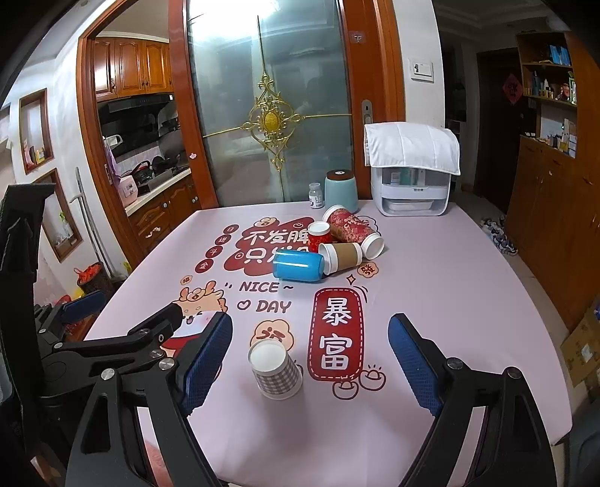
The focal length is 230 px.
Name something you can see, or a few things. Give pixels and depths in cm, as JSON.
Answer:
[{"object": "checked cup", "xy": [276, 369], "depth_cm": 26.5}]

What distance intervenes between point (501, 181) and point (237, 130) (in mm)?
3097

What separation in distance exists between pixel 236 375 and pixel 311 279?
0.250 meters

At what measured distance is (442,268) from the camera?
49.8 cm

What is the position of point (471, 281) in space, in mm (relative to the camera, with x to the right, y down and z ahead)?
(384, 57, 448)

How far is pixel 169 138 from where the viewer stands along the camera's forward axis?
1.906 m

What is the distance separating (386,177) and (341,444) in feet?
2.199

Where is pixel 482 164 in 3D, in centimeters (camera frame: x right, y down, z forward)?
(241.8, -130.0, 236.5)

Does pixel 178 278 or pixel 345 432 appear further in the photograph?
pixel 178 278

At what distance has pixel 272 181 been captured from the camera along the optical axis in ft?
2.989

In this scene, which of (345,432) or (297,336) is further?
(297,336)

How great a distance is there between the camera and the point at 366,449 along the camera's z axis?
224mm

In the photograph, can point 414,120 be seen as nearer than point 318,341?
No

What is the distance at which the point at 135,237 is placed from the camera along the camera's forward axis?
1226mm

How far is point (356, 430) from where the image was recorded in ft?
0.820

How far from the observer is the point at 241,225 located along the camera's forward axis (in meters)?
0.781

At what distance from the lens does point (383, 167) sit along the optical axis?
0.599 meters

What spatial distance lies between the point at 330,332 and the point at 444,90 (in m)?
0.876
